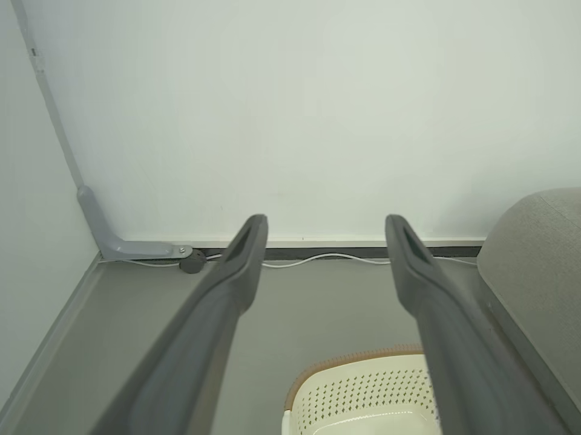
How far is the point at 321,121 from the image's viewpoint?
0.558 m

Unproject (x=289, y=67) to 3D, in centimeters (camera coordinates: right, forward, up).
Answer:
(-0.1, 49.9, 25.9)

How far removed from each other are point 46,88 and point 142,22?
192 mm

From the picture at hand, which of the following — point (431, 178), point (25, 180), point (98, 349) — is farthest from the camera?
point (431, 178)

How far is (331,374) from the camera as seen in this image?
0.412 m

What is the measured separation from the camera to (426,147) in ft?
1.978

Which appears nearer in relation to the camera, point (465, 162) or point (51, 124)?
point (51, 124)

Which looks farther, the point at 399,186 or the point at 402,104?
the point at 399,186

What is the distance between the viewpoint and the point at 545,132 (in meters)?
0.592

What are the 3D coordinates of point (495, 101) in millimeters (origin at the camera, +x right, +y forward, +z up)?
(415, 548, 236)

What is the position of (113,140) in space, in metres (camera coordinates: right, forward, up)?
(-0.320, 0.551, 0.140)

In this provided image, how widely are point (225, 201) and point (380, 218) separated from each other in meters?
0.367

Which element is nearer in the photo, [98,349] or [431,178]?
[98,349]

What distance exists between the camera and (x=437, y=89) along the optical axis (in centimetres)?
53.3

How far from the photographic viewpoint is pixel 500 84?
1.740 feet

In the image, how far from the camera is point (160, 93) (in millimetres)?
511

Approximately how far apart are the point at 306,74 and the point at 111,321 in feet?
1.935

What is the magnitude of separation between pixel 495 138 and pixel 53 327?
3.006 ft

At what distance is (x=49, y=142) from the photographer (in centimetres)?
49.3

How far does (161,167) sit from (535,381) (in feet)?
2.600

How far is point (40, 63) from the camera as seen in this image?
46.1cm

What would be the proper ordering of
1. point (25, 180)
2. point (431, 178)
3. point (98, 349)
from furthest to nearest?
point (431, 178)
point (98, 349)
point (25, 180)

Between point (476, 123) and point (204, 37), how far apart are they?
0.545 m
